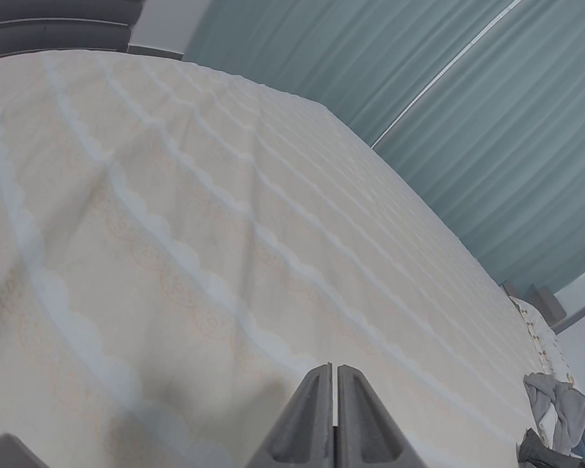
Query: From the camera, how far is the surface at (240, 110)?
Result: The range from the camera to the surface at (240, 110) is 39.2cm.
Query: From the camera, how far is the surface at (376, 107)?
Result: The range from the camera to the surface at (376, 107) is 126.8cm.
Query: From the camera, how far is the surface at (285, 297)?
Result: The range from the camera to the surface at (285, 297) is 17.8cm.
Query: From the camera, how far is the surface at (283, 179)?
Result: The range from the camera to the surface at (283, 179) is 30.5cm.
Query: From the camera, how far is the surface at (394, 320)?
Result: The range from the camera to the surface at (394, 320) is 23.3cm.
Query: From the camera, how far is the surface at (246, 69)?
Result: The range from the camera to the surface at (246, 69) is 161.4cm.
